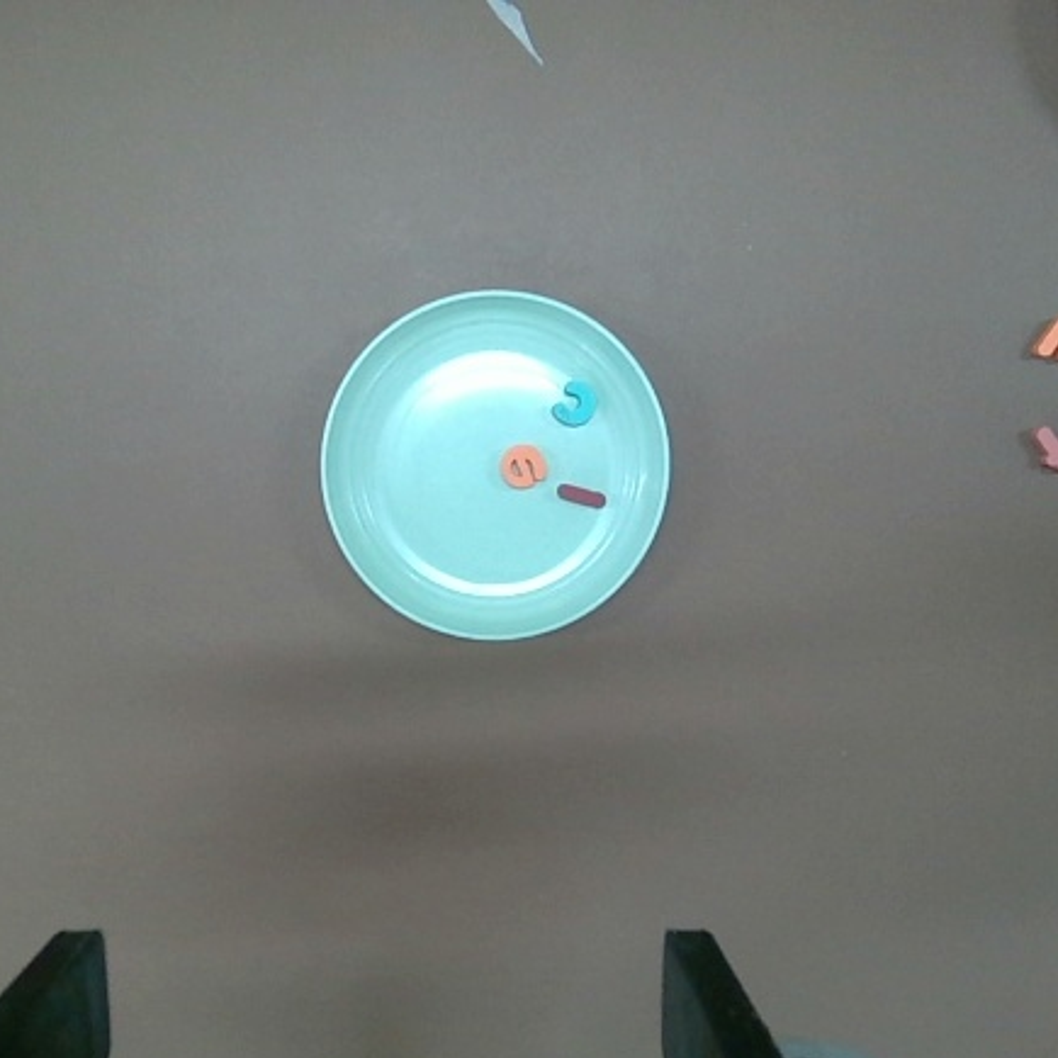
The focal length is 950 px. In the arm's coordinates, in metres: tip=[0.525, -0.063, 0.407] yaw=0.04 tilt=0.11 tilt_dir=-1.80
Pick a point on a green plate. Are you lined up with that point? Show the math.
Green plate: at (480, 558)
Where the gripper would land: (450, 565)
Offset right in the image ≈ 0.018 m
Offset up in the image ≈ 0.003 m
Image right, in the arm's axes = (cos(yaw), sin(yaw)) = (cos(0.04), sin(0.04)) = (0.999, 0.040)
Image up, in the arm's axes = (-sin(yaw), cos(yaw)) = (-0.040, 0.999)
Move = offset right × image right + offset up × image up = 0.018 × (0.999, 0.040) + 0.003 × (-0.040, 0.999) = (0.018, 0.004) m
Target = tip + move = (0.525, -0.063) + (0.018, 0.004) = (0.543, -0.059) m
Length of the move = √(0.018² + 0.004²) = 0.018 m
Lined up (within 0.02 m)? 0.018 < 0.02, so yes
